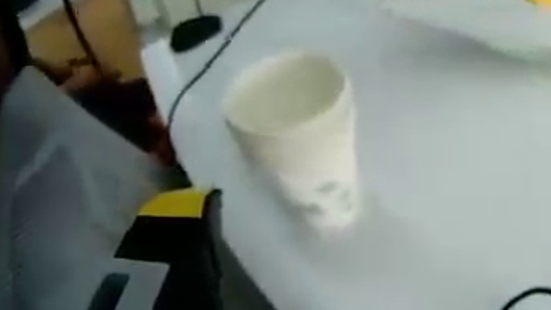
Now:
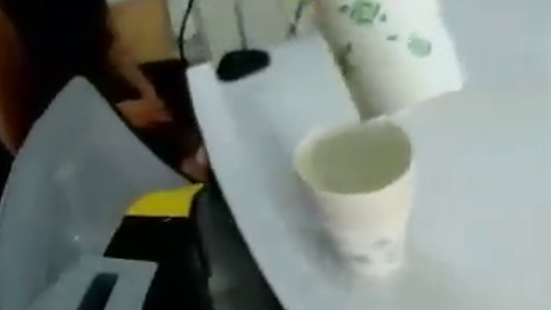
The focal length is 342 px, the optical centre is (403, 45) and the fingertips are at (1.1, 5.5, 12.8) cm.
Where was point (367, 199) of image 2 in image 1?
[297, 137]
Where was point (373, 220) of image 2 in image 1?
[313, 163]
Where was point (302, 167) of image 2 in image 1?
[229, 110]
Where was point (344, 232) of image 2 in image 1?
[284, 177]
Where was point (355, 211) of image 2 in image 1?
[289, 153]
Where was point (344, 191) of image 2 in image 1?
[272, 129]
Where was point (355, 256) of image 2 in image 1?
[306, 206]
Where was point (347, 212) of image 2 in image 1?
[284, 156]
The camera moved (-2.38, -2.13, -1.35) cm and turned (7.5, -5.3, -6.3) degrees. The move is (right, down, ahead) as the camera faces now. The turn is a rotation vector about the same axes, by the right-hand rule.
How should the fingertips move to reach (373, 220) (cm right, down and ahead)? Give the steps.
In image 1: (313, 163)
Lens distortion: too large to triangulate
Estimated depth ≈ 17.8 cm
Right of the camera ≈ -1.7 cm
Down from the camera ≈ 10.1 cm
Offset = (right, down, depth) - fingertips = (-1.7, 10.1, 17.8) - (1.1, 5.5, 12.8) = (-2.8, 4.6, 5.0) cm
Would the fingertips close on that exact spot? no
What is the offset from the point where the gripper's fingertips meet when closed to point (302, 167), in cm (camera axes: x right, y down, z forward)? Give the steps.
In image 1: (229, 110)
Lens distortion: too large to triangulate
Estimated depth ≈ 19.3 cm
Right of the camera ≈ -6.2 cm
Down from the camera ≈ 7.5 cm
Offset = (right, down, depth) - fingertips = (-6.2, 7.5, 19.3) - (1.1, 5.5, 12.8) = (-7.3, 2.0, 6.5) cm
Would the fingertips close on that exact spot? no
